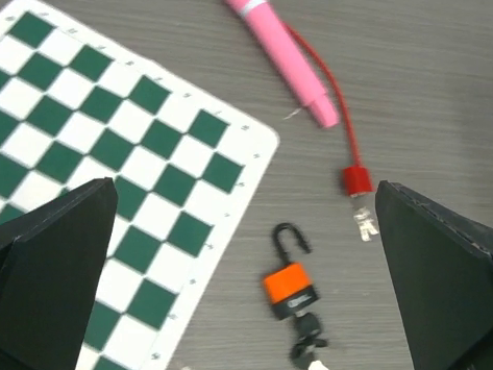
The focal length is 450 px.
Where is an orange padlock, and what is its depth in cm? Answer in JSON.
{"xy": [291, 292], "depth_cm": 43.6}
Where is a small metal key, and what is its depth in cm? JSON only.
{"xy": [303, 358], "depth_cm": 43.2}
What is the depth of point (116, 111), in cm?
48.0
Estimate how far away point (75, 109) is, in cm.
47.0
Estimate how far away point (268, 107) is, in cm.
53.0
